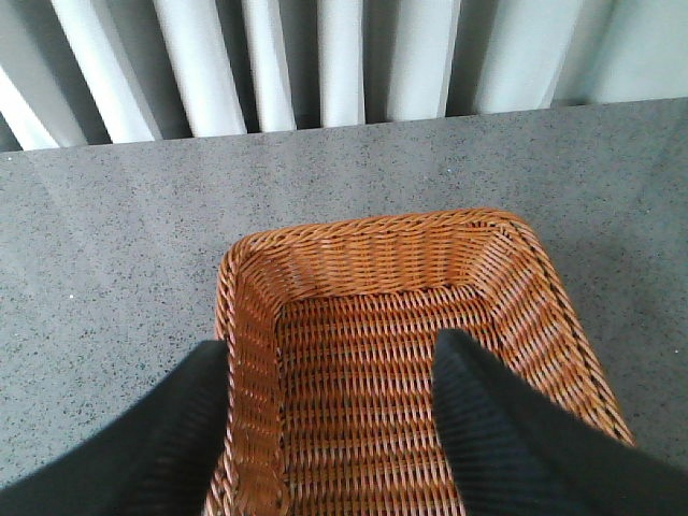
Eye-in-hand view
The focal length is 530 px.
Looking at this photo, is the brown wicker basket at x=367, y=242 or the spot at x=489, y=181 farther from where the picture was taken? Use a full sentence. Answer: Of the brown wicker basket at x=367, y=242 and the spot at x=489, y=181, the more distant from the viewpoint is the spot at x=489, y=181.
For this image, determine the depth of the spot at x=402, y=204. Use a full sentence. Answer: In this image, the depth of the spot at x=402, y=204 is roughly 531 millimeters.
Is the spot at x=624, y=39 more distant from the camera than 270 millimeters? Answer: Yep
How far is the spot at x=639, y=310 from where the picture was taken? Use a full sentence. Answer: Relative to the camera, the spot at x=639, y=310 sits at a depth of 450 millimeters.
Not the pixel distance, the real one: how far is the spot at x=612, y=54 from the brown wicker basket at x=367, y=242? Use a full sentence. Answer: Measured point to point, the spot at x=612, y=54 and the brown wicker basket at x=367, y=242 are 383 millimeters apart.
